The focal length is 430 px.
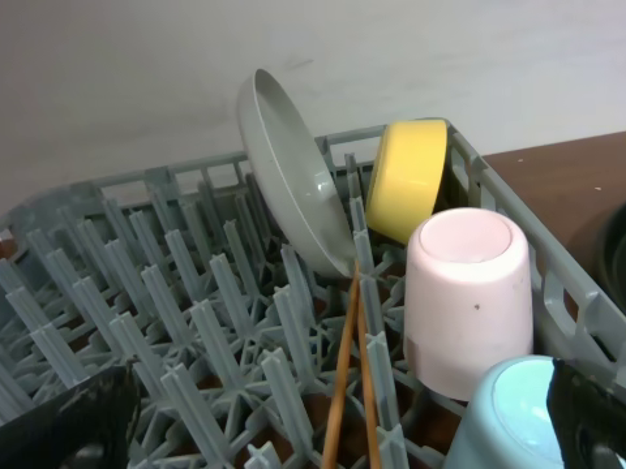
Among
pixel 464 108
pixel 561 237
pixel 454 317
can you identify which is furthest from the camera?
pixel 464 108

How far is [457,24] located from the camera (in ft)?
1.69

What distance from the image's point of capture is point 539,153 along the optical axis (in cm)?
56.2

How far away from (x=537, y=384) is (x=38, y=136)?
679mm

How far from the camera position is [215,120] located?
1.937 ft

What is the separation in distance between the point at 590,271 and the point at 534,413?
25.9 centimetres

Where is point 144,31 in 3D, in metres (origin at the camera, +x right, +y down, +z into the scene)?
(-0.208, -0.251, 0.539)

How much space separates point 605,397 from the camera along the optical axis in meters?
0.07

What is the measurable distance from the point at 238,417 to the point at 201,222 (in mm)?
247

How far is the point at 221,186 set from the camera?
0.51 m

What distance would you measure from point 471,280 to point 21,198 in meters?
0.70

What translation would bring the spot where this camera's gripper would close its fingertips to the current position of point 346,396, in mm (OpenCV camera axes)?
(15, 69, 172)

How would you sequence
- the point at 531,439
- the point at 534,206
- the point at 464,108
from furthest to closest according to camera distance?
the point at 464,108, the point at 534,206, the point at 531,439

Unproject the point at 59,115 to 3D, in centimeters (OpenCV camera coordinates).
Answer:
(-34.0, -16.1, 59.5)

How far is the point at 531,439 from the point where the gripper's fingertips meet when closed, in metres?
0.09

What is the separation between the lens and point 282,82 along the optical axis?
56.2 cm

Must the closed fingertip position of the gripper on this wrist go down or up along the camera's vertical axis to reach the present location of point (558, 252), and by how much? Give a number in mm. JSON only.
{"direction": "up", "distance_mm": 24}

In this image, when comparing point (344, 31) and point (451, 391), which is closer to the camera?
point (451, 391)

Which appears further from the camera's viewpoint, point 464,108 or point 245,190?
point 464,108

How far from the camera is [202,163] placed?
0.50 metres

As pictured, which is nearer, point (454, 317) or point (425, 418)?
point (454, 317)

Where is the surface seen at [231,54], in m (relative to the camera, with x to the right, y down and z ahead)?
(-0.103, -0.230, 0.548)

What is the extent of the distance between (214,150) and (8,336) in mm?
329

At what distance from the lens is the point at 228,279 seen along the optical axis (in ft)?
1.07

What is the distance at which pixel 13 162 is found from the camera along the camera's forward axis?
2.069ft

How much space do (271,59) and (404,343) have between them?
1.432 feet

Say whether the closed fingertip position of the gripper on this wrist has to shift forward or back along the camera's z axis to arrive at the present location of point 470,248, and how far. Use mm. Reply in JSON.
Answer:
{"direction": "forward", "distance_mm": 102}
